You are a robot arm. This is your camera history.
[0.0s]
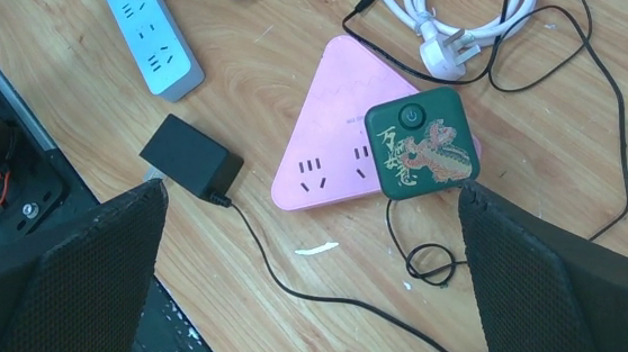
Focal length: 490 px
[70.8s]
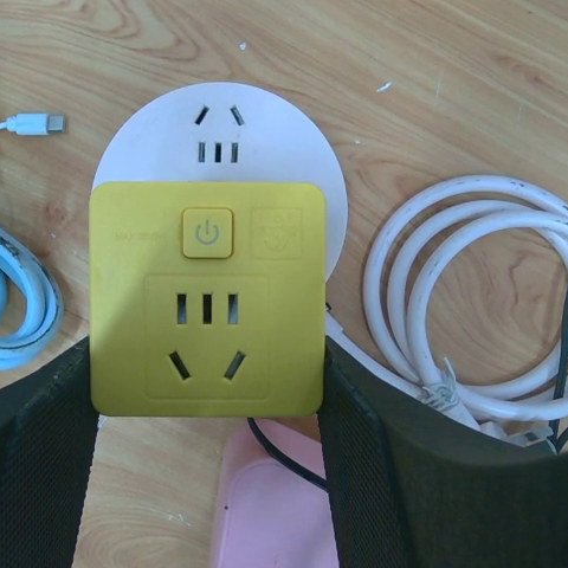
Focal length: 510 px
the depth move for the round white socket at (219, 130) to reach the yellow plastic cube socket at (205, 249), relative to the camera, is closer
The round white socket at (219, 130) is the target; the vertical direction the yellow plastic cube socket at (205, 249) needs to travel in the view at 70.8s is up.
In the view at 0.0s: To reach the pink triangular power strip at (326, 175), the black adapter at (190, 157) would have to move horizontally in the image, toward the right.
